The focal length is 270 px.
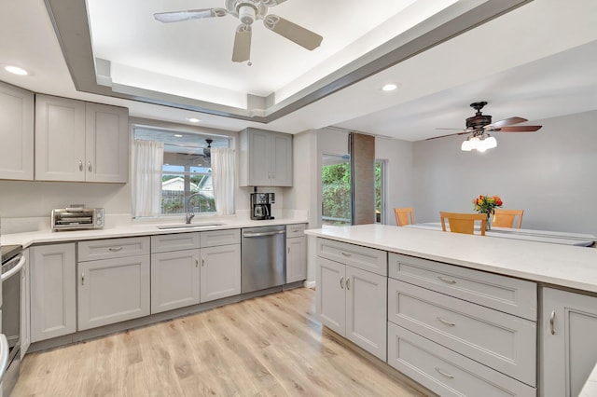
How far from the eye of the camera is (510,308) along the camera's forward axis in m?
1.28

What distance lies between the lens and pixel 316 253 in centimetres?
251

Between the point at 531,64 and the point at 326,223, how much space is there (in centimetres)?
364

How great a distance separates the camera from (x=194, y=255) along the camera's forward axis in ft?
9.64

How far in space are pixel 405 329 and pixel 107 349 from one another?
2390mm

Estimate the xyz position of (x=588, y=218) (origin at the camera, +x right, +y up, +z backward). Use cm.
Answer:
(409, -28, -379)

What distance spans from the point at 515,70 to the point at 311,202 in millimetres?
2561

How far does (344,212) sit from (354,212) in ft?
1.01

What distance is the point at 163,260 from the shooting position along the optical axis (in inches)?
108

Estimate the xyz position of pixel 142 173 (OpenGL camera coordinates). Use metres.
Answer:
(-1.90, 0.30, -3.26)

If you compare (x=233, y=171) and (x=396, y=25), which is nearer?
(x=396, y=25)

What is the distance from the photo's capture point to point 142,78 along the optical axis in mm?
2738

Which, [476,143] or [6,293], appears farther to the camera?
[476,143]

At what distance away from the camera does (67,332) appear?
229cm

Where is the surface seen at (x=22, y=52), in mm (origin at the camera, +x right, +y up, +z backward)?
(-1828, 968, -1782)

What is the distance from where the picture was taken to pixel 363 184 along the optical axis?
4.82 metres

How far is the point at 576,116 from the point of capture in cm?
388

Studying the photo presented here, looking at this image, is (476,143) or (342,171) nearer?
(476,143)

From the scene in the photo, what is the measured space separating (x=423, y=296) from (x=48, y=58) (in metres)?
2.96

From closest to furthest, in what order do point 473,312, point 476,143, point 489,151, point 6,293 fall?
1. point 473,312
2. point 6,293
3. point 476,143
4. point 489,151

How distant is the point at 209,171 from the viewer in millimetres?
3797

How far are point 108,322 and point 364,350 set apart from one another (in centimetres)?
227

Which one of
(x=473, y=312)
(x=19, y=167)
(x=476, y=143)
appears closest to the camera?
(x=473, y=312)
